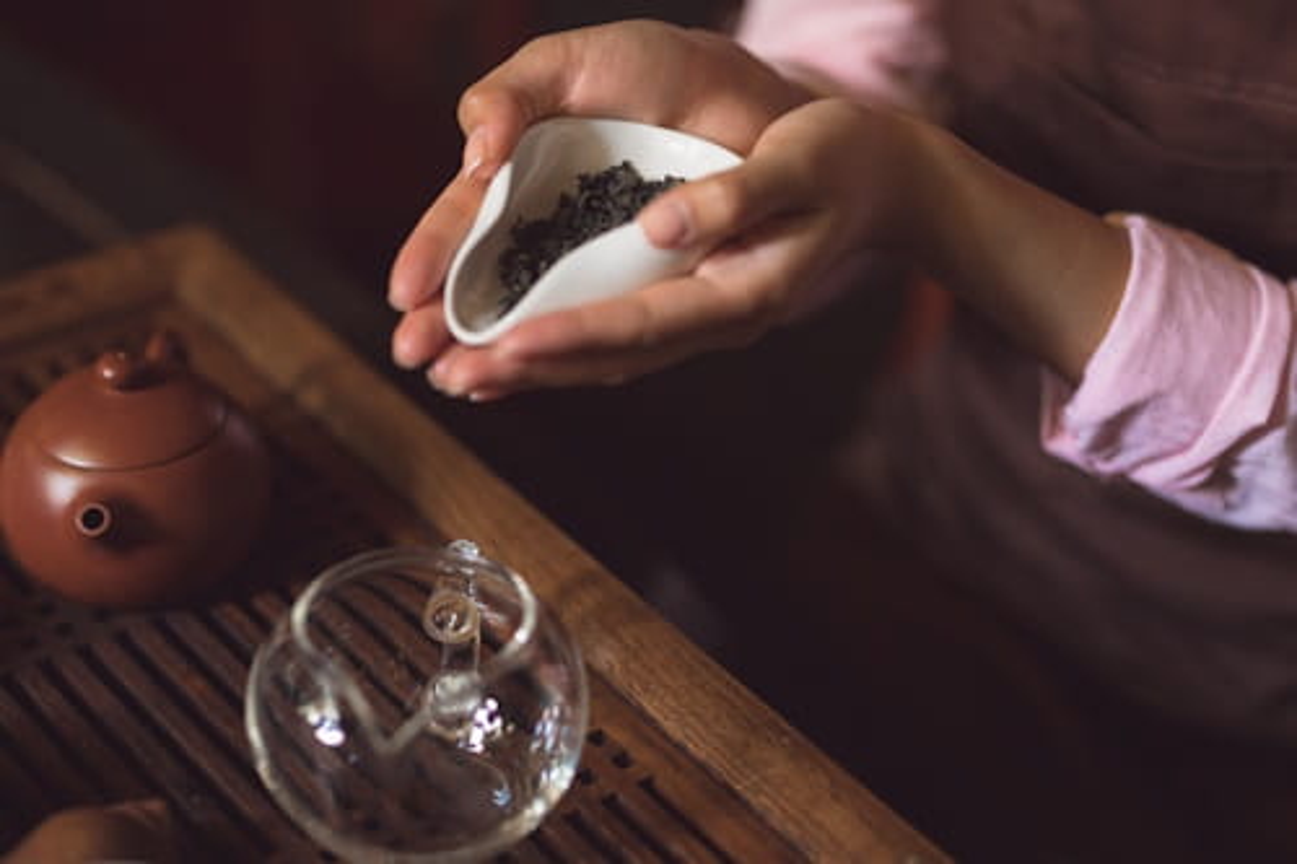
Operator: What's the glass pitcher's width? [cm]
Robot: 8.7
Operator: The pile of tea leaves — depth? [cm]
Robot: 63.2
